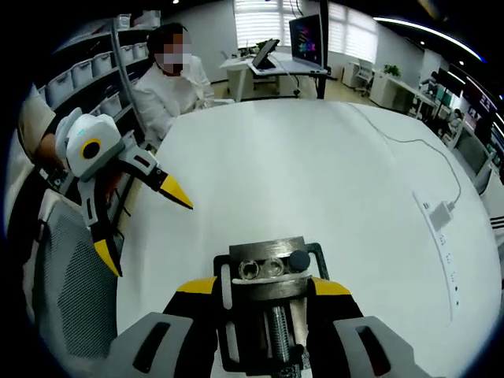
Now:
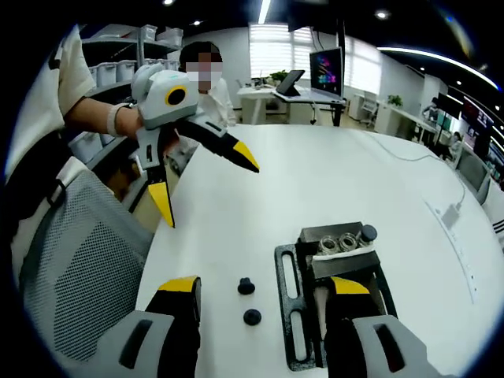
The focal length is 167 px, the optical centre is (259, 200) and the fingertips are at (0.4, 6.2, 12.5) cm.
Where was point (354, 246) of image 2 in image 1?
[283, 271]
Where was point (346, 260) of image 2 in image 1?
[269, 286]
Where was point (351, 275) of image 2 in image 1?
[274, 301]
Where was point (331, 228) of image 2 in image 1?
[264, 246]
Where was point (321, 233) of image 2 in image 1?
[249, 253]
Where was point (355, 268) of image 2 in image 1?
[279, 296]
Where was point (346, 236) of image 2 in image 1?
[274, 260]
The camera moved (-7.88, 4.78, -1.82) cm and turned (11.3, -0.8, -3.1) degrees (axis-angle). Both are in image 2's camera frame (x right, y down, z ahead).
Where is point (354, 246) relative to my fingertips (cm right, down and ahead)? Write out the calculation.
Same point in image 1: (283, 271)
Lens distortion: too large to triangulate
Depth ≈ 14.5 cm
Right of the camera ≈ 9.6 cm
Down from the camera ≈ 4.6 cm
Offset = (right, down, depth) - fingertips = (9.6, 4.6, 14.5) - (0.4, 6.2, 12.5) = (9.2, -1.6, 2.0) cm
Between the fingers? no
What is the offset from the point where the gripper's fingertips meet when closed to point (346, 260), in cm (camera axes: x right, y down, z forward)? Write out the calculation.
Same point in image 1: (269, 286)
Lens distortion: too large to triangulate
Depth ≈ 14.0 cm
Right of the camera ≈ 8.5 cm
Down from the camera ≈ 5.8 cm
Offset = (right, down, depth) - fingertips = (8.5, 5.8, 14.0) - (0.4, 6.2, 12.5) = (8.1, -0.4, 1.5) cm
Between the fingers? no
